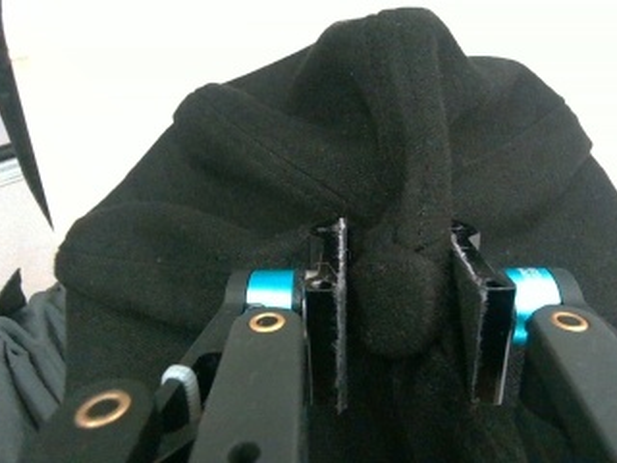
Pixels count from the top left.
What's the depth to point (31, 120)? (Unit: m) Format: JSON
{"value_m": 0.324}
Tell me how far it is between point (592, 355) and point (575, 394). (Unit: m) Format: JSON
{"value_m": 0.009}
Is point (592, 355) in front of point (35, 265), as seen from the camera? Format: JSON
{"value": true}
Let me know whether point (160, 124) is farther from the camera than 0.13 meters. Format: JSON
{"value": true}
I'm trying to tell which is farther from the camera, point (575, 394) or point (322, 139). Format: JSON
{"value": "point (322, 139)"}
Straight-line distance, point (322, 139) to point (31, 120)? (Unit: m) Format: JSON
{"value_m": 0.273}
